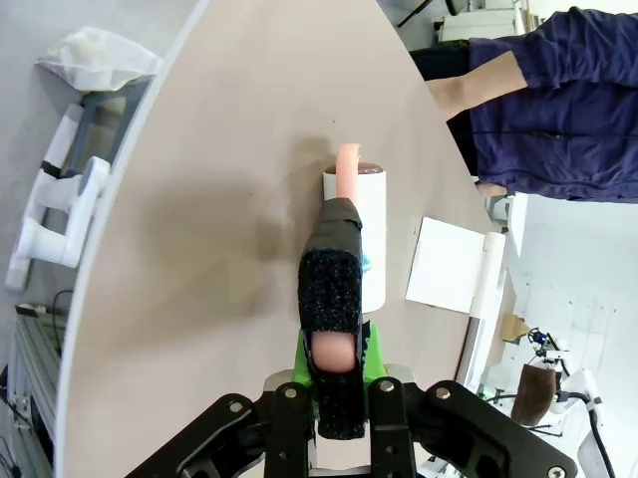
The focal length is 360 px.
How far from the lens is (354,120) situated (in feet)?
0.91

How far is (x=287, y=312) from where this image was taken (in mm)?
246

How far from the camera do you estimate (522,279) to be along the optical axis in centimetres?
343.7

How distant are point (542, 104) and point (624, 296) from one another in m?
3.37

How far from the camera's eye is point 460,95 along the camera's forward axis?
0.54 metres

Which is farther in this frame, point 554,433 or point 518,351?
point 518,351

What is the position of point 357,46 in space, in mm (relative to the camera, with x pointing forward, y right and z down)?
(266, 26, -178)

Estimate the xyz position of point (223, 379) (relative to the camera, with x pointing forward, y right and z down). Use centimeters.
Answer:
(20.6, -6.3, 7.5)

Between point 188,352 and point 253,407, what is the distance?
0.10 m

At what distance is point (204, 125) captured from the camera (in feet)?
0.56

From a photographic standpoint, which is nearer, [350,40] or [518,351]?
[350,40]

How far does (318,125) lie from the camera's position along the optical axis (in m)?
0.24

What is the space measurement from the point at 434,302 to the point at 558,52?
1.472 ft

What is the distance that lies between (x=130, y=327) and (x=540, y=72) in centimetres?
63.5

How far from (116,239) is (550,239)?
4003mm

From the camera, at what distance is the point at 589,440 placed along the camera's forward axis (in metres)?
0.80

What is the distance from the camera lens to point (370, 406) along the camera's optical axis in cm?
10.1

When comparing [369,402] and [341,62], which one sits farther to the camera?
[341,62]

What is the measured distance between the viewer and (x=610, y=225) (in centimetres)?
284.7

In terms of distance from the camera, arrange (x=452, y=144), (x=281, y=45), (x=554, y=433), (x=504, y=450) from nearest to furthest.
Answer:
1. (x=504, y=450)
2. (x=281, y=45)
3. (x=452, y=144)
4. (x=554, y=433)

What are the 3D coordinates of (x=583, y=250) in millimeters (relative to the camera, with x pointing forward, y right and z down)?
(3025, 2628, -77)

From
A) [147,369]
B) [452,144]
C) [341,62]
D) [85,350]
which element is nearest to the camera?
[85,350]

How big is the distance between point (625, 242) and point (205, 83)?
13.062 ft
